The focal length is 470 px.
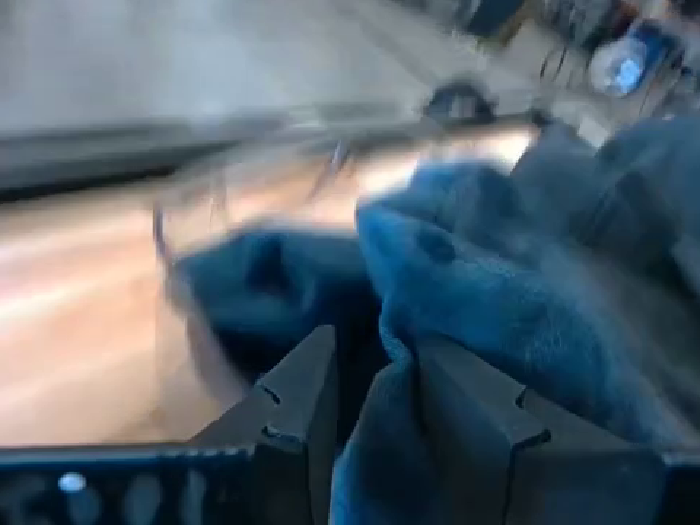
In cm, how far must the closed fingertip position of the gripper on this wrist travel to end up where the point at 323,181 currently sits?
29.7

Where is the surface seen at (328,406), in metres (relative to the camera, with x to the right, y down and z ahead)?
(-0.004, 0.024, 0.079)

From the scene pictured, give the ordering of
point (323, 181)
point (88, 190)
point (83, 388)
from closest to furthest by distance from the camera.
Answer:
point (83, 388) < point (88, 190) < point (323, 181)

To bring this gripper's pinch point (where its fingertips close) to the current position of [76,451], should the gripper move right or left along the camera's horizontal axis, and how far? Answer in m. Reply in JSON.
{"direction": "left", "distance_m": 0.028}

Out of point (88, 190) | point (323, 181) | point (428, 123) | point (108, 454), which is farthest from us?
point (428, 123)

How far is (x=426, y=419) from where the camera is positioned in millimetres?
95

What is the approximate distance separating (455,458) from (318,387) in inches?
1.08

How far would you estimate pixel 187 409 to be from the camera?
0.218 metres

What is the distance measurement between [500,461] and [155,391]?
0.192 metres

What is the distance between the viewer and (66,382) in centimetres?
20.4

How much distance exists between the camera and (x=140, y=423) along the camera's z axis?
0.673 ft

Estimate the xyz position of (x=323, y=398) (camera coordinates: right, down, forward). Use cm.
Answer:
(-0.4, 2.1, 7.4)

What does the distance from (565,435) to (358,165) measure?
38.6 cm

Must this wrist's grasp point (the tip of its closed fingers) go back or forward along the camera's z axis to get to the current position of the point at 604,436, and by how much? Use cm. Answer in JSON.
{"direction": "back", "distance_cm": 4.7}

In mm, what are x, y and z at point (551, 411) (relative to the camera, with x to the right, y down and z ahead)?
(29, 22, 68)

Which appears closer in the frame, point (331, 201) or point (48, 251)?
point (48, 251)

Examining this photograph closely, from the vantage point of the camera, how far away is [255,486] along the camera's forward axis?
0.116 feet

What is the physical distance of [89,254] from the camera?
0.254 meters

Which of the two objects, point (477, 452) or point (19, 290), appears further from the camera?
point (19, 290)

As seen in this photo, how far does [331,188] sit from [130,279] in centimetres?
18.5

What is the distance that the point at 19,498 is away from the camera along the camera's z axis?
0.035 metres

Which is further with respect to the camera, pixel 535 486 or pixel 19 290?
pixel 19 290

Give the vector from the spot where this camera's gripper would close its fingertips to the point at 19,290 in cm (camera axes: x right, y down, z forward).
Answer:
(-16.9, -0.6, 11.5)

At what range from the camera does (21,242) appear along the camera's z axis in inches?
9.52

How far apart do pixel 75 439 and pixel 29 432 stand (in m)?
0.017

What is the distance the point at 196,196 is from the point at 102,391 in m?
0.151

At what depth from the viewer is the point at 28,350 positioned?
20.7cm
